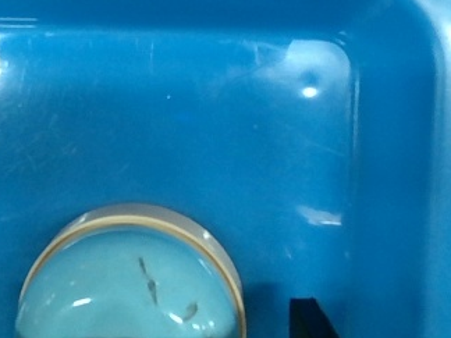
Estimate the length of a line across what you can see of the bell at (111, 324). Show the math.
Actual span ~ 5.8 cm
Edges: (16, 324), (245, 324)
Apparent span = 245 - 16 = 229 px
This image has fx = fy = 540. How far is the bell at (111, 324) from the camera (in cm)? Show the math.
Distance = focal length * actual span / apparent span = 540 * 5.8 / 229 = 13.7 cm
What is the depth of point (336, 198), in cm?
15.5
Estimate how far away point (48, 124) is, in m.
0.161
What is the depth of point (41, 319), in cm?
13.0
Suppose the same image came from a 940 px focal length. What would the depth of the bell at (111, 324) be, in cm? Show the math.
Distance = focal length * actual span / apparent span = 940 * 5.8 / 229 = 23.8 cm
